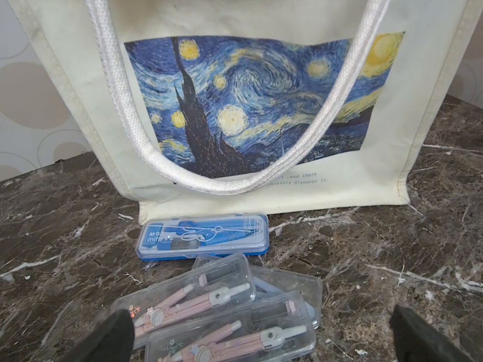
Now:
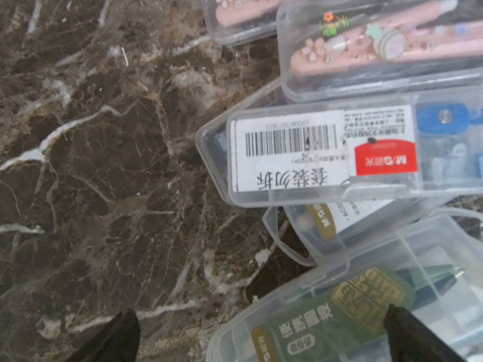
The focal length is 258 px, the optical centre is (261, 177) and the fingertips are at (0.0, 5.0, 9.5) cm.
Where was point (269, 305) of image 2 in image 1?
out of view
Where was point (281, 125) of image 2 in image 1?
out of view
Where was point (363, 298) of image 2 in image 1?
out of view
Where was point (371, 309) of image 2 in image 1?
out of view
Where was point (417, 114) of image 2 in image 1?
out of view
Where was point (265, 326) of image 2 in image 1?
out of view
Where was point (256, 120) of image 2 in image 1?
out of view
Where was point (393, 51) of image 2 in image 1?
[204, 360]
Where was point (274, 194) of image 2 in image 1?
out of view
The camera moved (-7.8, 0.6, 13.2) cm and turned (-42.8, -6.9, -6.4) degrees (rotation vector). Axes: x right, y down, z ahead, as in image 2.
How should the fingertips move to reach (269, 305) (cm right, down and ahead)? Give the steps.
In image 1: out of view, so can't triangulate
Depth ≈ 12.2 cm
Right of the camera ≈ 0.3 cm
Down from the camera ≈ 5.7 cm
From the fingertips = (right, down, depth) - fingertips = (0.3, 5.7, 12.2) - (0.0, 5.0, 9.5) = (0.3, 0.7, 2.7) cm
Between the fingers? no
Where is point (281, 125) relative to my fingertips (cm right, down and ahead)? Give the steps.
In image 1: out of view, so can't triangulate
Depth ≈ 11.1 cm
Right of the camera = (x - centre x) × depth / focal length = (281 - 261) × 11.1 / 258 = 0.9 cm
Down from the camera = (y - centre y) × depth / focal length = (125 - 177) × 11.1 / 258 = -2.2 cm
From the fingertips = (right, down, depth) - fingertips = (0.9, -2.2, 11.1) - (0.0, 5.0, 9.5) = (0.9, -7.2, 1.6) cm
Between the fingers? no
